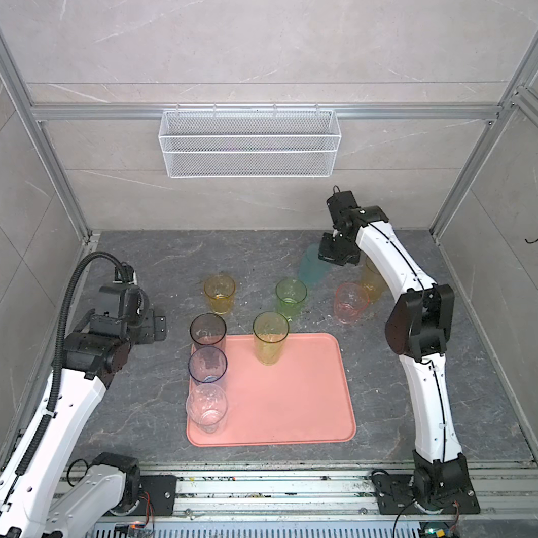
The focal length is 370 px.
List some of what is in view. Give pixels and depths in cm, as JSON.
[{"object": "yellow short glass", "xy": [221, 299], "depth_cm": 97.2}, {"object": "dark grey tall glass", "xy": [204, 327], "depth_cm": 84.3}, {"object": "green short glass", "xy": [289, 297], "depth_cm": 104.7}, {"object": "pink short glass", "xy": [348, 303], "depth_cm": 104.1}, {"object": "white wire mesh basket", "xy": [265, 148], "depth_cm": 96.5}]
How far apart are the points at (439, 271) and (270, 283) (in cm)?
52.7
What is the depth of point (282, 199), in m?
1.179
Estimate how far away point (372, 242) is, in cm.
71.9
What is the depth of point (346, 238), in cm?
81.2
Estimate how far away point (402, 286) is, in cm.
64.2
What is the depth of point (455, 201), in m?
1.146
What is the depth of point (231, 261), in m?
1.158
